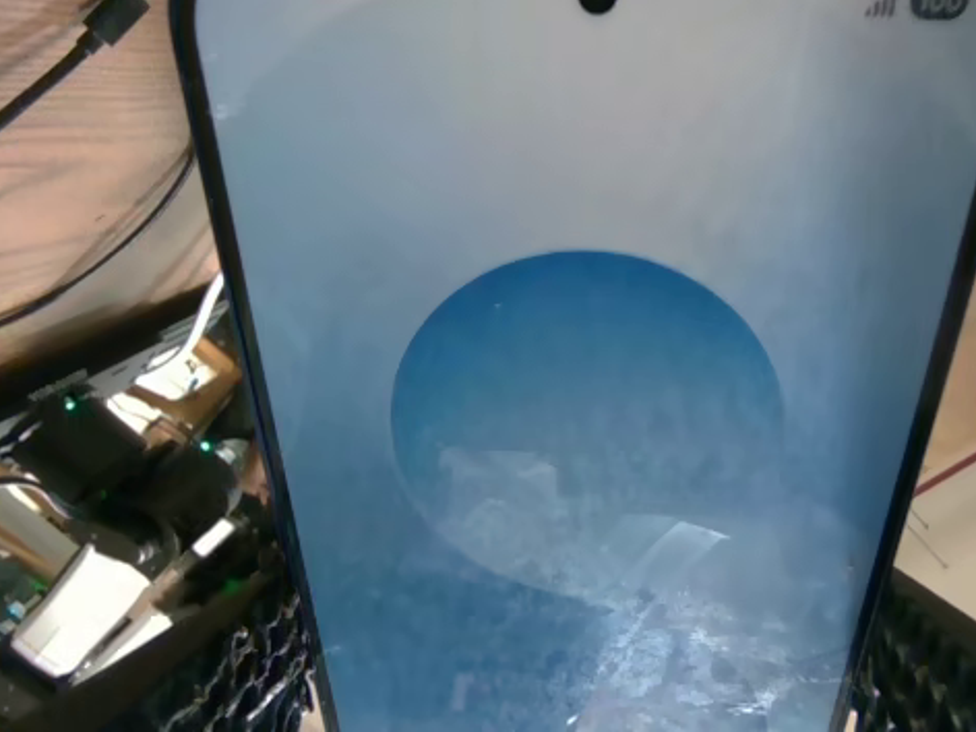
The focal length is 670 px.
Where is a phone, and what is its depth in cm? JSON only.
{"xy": [602, 207], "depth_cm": 6.7}
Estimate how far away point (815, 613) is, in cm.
8.6
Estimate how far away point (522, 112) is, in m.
0.06
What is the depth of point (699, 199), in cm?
6.7
